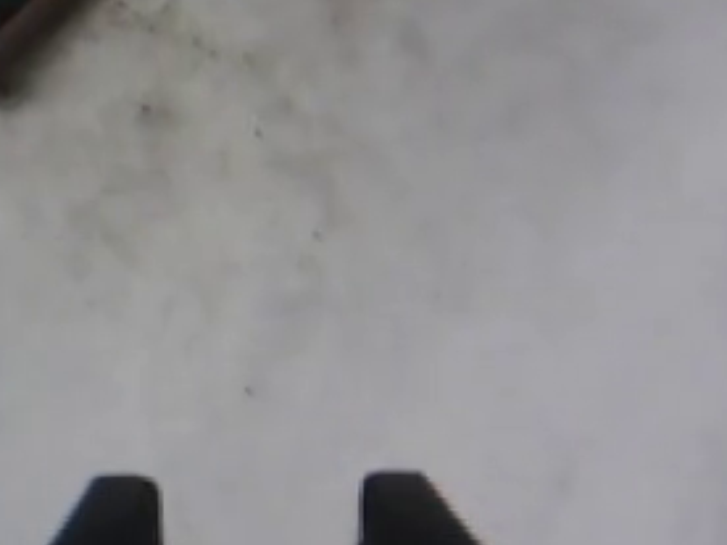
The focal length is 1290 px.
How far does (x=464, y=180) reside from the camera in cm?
33.0

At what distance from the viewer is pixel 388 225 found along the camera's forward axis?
1.099 feet

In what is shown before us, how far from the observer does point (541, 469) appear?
12.40 inches

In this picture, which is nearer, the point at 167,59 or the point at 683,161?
the point at 683,161

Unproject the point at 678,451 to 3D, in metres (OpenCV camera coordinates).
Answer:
(0.072, 0.041, 0.306)

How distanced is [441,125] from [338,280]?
0.158 feet

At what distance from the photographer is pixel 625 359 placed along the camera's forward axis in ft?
1.024

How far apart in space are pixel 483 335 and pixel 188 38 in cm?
12.0

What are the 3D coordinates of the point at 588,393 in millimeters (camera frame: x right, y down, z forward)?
(53, 28, 314)

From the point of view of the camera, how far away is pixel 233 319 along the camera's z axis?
0.345 metres

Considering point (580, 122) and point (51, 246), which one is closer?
point (580, 122)

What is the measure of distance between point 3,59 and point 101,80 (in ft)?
0.097

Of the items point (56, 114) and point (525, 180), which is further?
point (56, 114)

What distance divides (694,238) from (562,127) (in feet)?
0.136

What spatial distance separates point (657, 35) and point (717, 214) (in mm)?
46

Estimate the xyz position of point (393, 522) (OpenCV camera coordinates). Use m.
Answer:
(0.002, 0.020, 0.106)

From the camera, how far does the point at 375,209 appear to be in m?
0.336

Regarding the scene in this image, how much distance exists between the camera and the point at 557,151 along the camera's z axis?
0.324 m

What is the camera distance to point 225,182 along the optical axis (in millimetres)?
351

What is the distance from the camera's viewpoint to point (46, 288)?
0.365 m

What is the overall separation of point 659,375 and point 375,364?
69 mm
